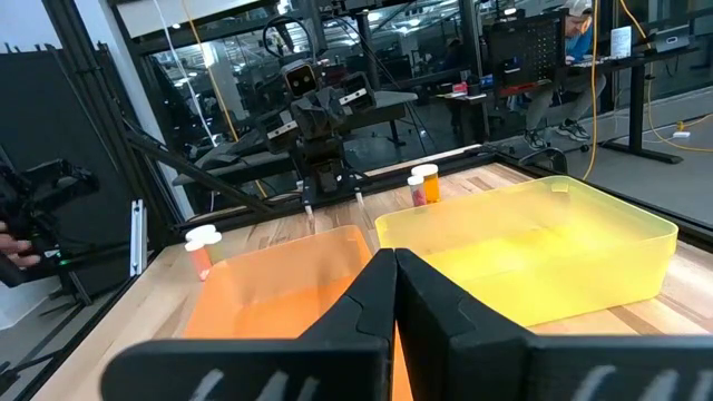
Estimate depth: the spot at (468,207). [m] 0.464
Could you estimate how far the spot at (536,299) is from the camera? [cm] 31.6
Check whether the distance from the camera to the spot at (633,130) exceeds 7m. no
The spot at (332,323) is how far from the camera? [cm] 6.3
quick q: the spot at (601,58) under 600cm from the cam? yes
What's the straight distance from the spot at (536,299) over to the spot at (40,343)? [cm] 290.2
